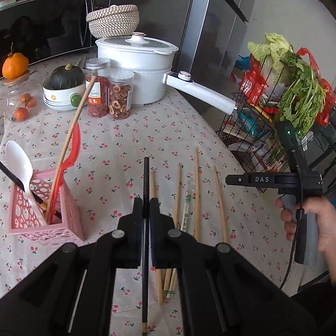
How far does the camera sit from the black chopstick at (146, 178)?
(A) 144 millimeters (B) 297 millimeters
(A) 144 millimeters
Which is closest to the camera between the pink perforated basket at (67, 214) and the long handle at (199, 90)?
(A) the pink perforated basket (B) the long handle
(A) the pink perforated basket
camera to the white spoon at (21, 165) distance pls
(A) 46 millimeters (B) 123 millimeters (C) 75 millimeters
(B) 123 millimeters
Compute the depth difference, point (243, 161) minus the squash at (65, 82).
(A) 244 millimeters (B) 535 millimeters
(A) 244 millimeters
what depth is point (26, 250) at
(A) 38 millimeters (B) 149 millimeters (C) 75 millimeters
(B) 149 millimeters
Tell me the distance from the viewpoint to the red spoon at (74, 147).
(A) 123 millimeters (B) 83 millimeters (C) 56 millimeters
(A) 123 millimeters
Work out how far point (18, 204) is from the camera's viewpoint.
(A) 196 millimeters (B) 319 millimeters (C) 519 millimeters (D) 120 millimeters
(D) 120 millimeters
